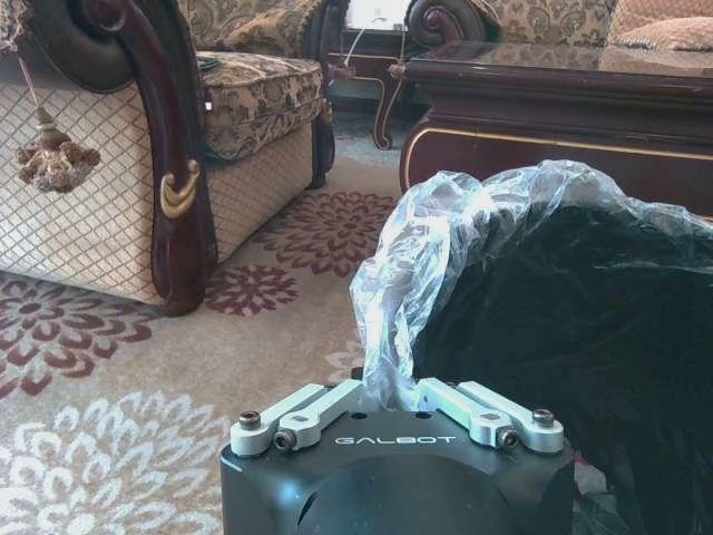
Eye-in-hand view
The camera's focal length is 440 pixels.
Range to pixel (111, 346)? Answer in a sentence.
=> It's roughly 845 mm from the lens.
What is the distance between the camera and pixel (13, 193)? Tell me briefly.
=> Roughly 828 mm from the viewpoint.
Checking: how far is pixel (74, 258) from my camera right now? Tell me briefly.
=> 840 mm.
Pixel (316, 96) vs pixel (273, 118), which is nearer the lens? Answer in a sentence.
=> That's pixel (273, 118).
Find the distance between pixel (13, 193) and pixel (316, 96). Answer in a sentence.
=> The distance is about 756 mm.
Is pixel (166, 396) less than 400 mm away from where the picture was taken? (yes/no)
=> No.
